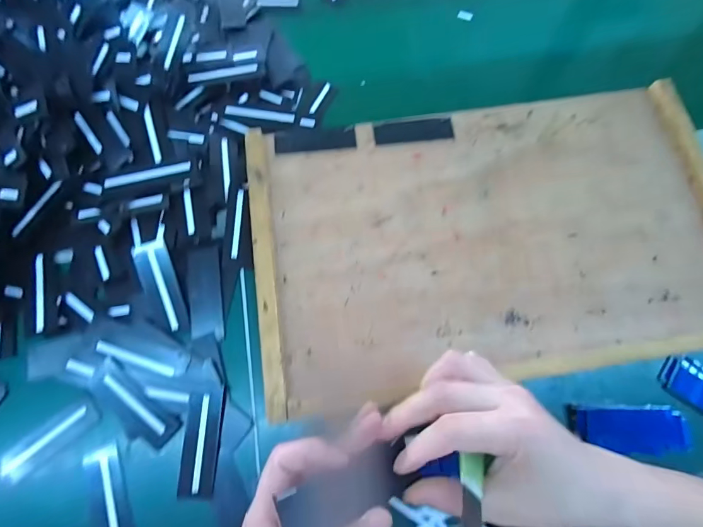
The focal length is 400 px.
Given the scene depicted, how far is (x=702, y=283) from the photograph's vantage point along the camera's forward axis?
1.294 ft

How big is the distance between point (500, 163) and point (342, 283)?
0.224 m

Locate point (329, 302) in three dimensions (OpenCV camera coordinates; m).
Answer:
(-0.021, 0.038, 0.398)

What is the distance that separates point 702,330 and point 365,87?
442mm

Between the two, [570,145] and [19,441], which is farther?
[570,145]

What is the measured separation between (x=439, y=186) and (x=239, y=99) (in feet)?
0.836

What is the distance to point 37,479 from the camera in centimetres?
36.7

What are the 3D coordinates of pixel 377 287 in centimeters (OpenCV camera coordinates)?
(2.7, 2.4, 40.1)

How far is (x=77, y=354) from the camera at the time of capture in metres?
0.385

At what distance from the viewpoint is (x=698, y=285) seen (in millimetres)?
394

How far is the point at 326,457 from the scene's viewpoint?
235mm

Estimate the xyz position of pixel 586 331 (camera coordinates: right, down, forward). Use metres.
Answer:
(0.229, 0.066, 0.383)

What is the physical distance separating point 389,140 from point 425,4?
0.240m

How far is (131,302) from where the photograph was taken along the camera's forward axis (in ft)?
1.314

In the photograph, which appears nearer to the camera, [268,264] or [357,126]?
[268,264]

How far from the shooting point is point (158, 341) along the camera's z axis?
0.387 metres

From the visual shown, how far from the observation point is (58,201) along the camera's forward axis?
40.1 cm

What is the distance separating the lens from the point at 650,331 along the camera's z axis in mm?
375

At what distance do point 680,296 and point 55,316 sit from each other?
617 millimetres

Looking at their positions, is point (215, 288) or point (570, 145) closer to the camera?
point (215, 288)

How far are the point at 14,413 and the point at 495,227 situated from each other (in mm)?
495
